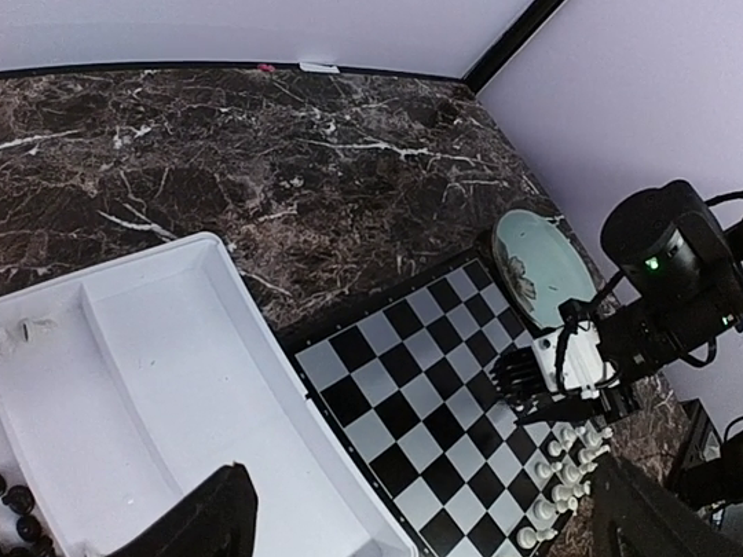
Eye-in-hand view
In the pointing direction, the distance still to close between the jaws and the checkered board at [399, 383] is 9.0 in.
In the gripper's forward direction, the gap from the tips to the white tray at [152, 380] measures 5.7 in.
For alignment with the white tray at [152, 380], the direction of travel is left.
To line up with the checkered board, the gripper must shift left.
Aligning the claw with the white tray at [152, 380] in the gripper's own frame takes 6.9 in left and 4.2 in down.
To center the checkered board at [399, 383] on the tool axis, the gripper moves 0.6 in left and 6.6 in down.
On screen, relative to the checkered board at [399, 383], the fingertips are lower.
